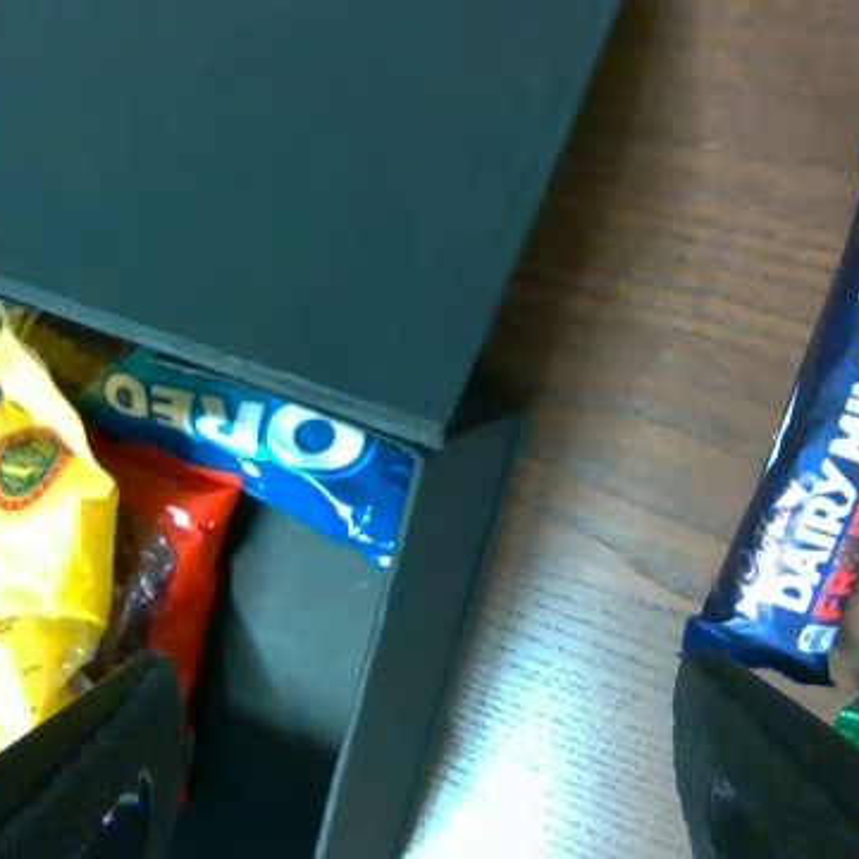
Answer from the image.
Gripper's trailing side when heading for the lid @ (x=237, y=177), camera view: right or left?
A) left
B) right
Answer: B
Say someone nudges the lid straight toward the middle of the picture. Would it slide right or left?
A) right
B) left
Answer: A
